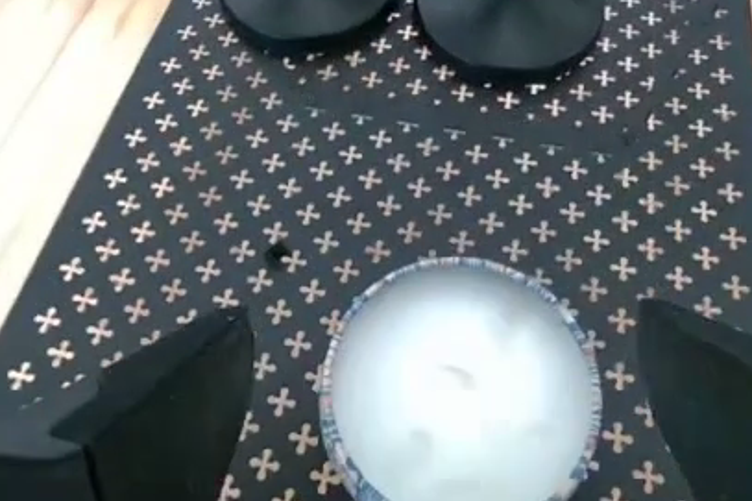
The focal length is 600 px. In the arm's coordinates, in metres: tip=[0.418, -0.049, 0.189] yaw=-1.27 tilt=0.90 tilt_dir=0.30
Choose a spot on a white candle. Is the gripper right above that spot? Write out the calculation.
White candle: at (455, 396)
Spot straight below the gripper: (441, 381)
Error right in the picture ≈ 0.003 m
Error up in the picture ≈ -0.003 m
Picture right, in the arm's axes = (cos(yaw), sin(yaw)) = (cos(-1.27), sin(-1.27)) = (0.296, -0.955)
Picture up, in the arm's axes = (-sin(yaw), cos(yaw)) = (0.955, 0.296)
Move = error right × picture right + error up × picture up = 0.003 × (0.296, -0.955) + (-0.003) × (0.955, 0.296) = (-0.002, -0.004) m
New position = tip + move = (0.418, -0.049) + (-0.002, -0.004) = (0.416, -0.053) m
Length of the move = √((-0.002)² + (-0.004)²) = 0.004 m
Lined up (within 0.02 m)? 0.004 < 0.02, so yes
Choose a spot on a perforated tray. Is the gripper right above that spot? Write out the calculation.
Perforated tray: at (170, 165)
Spot straight below the gripper: (441, 381)
Error right in the picture ≈ -0.083 m
Error up in the picture ≈ 0.077 m
Picture right, in the arm's axes = (cos(yaw), sin(yaw)) = (cos(-1.27), sin(-1.27)) = (0.296, -0.955)
Picture up, in the arm's axes = (-sin(yaw), cos(yaw)) = (0.955, 0.296)
Move = error right × picture right + error up × picture up = -0.083 × (0.296, -0.955) + 0.077 × (0.955, 0.296) = (0.049, 0.102) m
New position = tip + move = (0.418, -0.049) + (0.049, 0.102) = (0.467, 0.053) m
Length of the move = √(0.049² + 0.102²) = 0.113 m
Lined up (within 0.02 m)? 0.113 ≥ 0.02, so no
